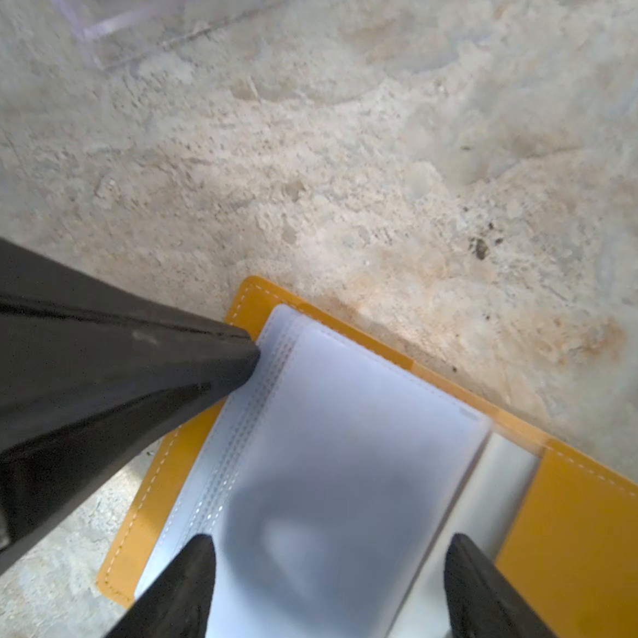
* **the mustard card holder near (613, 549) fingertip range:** 9cm
